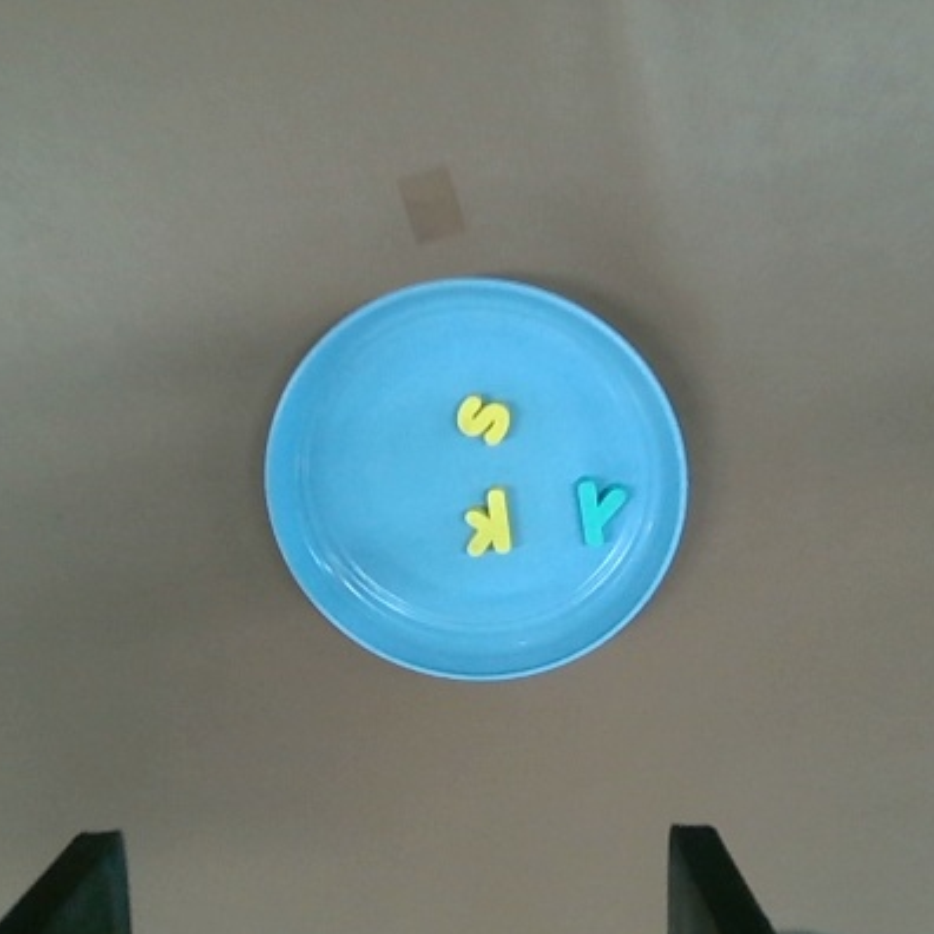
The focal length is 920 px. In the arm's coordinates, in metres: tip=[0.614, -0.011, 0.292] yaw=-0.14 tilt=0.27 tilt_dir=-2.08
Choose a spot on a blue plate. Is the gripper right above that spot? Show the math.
Blue plate: pixel (477, 470)
Going straight down, the gripper lands at: (495, 429)
Offset right in the image ~ -0.009 m
Offset up in the image ~ -0.021 m
Image right, in the arm's axes = (cos(yaw), sin(yaw)) = (cos(-0.14), sin(-0.14)) = (0.990, -0.140)
Image up, in the arm's axes = (-sin(yaw), cos(yaw)) = (0.140, 0.990)
Move = offset right * image right + offset up * image up = -0.009 * (0.990, -0.140) + (-0.021) * (0.140, 0.990) = (-0.012, -0.020) m
New position = tip + move = (0.614, -0.011) + (-0.012, -0.020) = (0.602, -0.031) m
Distance to move = sqrt((-0.012)**2 + (-0.020)**2) = 0.023 m
Lined up (within 0.02 m)? 0.023 >= 0.02, so no
